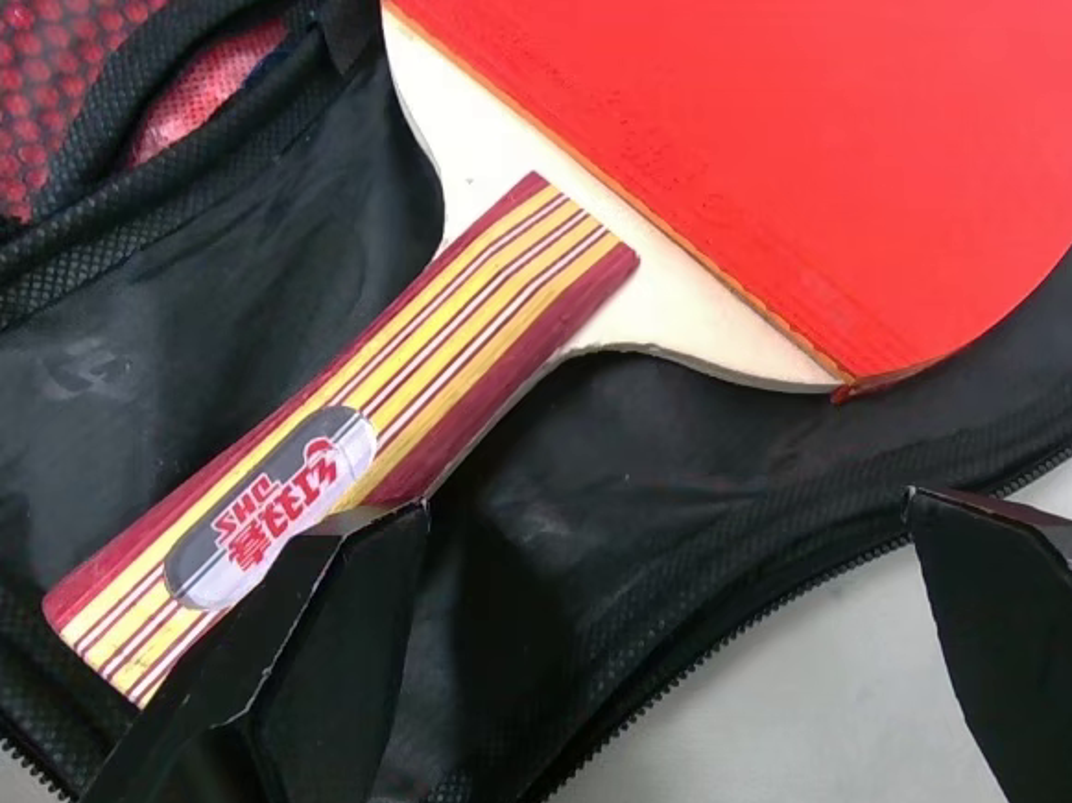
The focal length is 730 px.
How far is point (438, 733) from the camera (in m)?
0.112
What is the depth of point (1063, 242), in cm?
13.9
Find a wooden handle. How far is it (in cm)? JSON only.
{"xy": [379, 429], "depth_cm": 11.0}
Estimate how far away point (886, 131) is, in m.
0.140
